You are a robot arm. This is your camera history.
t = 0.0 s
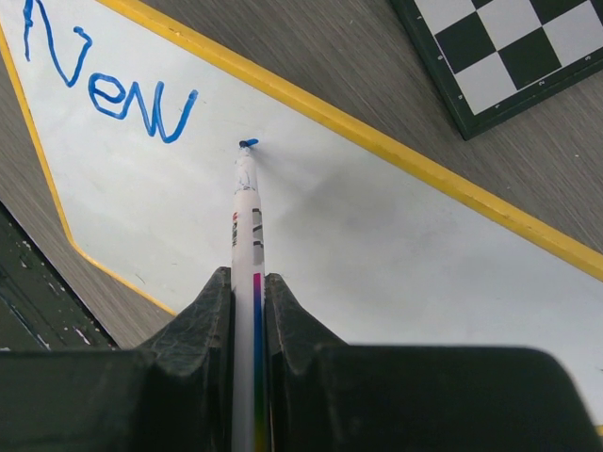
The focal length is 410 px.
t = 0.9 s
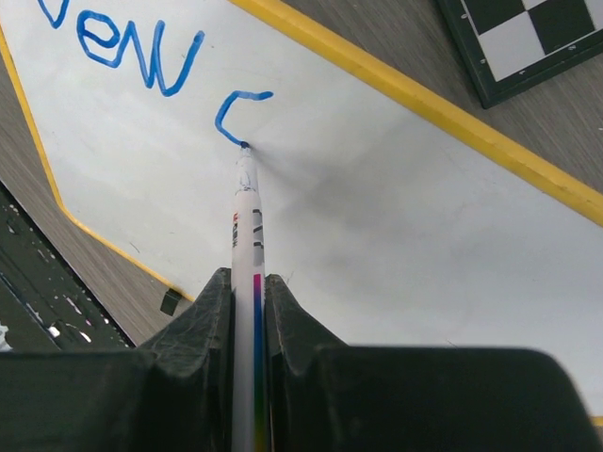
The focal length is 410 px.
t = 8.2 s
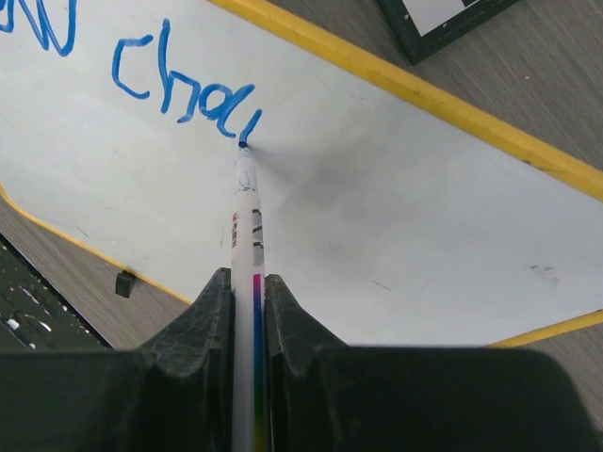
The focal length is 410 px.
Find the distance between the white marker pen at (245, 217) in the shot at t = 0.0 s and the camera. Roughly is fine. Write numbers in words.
thirteen centimetres

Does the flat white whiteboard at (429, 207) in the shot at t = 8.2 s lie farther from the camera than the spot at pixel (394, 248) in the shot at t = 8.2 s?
no

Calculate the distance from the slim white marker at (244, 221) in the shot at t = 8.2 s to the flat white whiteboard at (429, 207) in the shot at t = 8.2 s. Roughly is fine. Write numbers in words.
seven centimetres

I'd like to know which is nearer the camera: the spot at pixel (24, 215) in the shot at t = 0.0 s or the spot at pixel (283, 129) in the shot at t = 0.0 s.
the spot at pixel (283, 129) in the shot at t = 0.0 s

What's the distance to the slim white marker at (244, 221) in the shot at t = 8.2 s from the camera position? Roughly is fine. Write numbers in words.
thirteen centimetres

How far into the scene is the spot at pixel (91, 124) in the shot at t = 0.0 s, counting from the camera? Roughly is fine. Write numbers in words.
twenty-one centimetres

